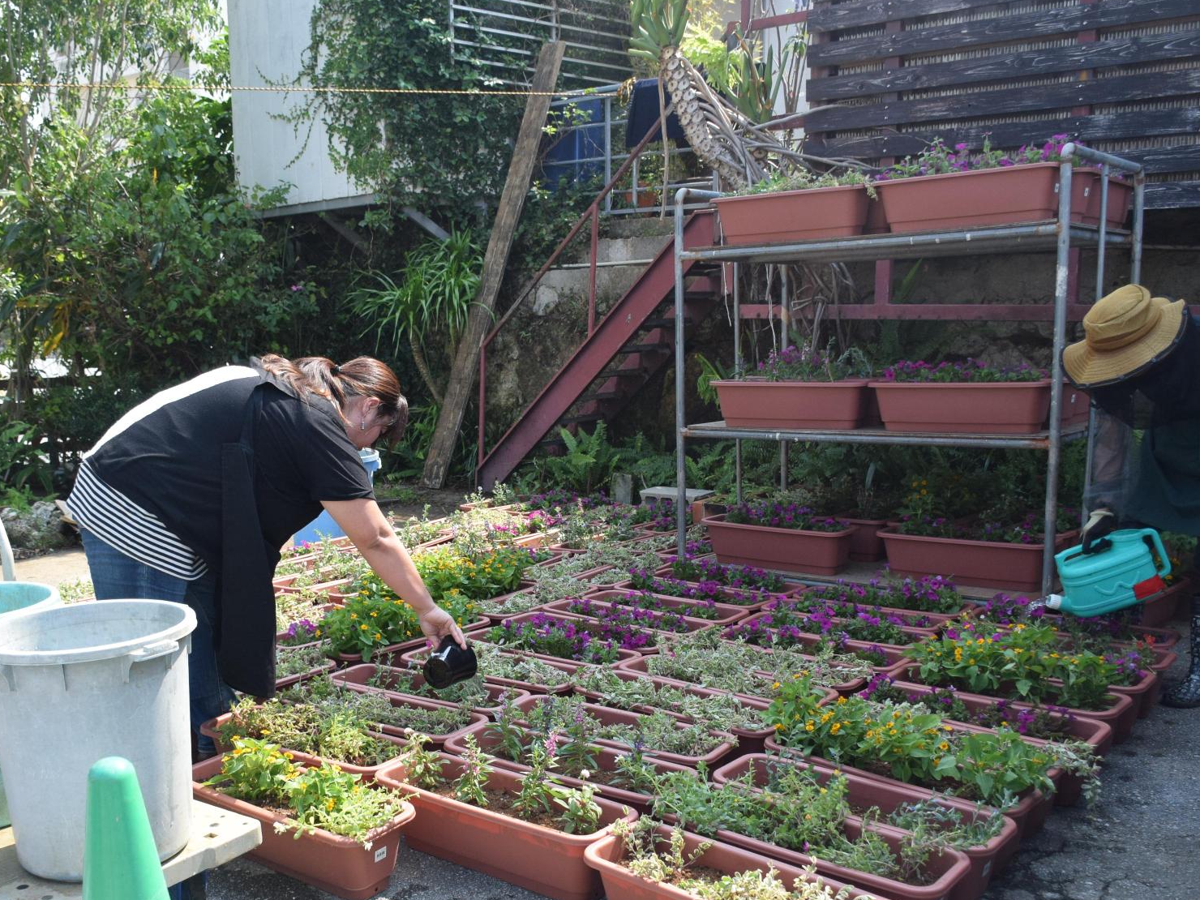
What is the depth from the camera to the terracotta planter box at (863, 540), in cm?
709.8
